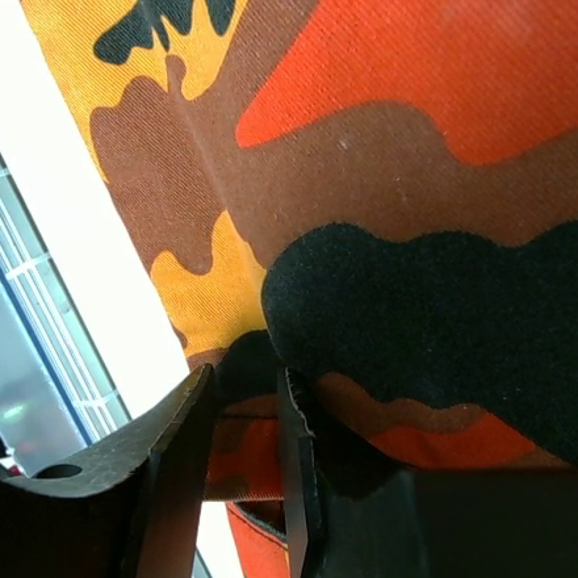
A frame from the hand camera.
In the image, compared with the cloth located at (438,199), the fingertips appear lower.
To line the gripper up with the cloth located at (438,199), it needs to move 3 centimetres to the right.
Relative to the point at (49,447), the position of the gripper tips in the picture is higher.
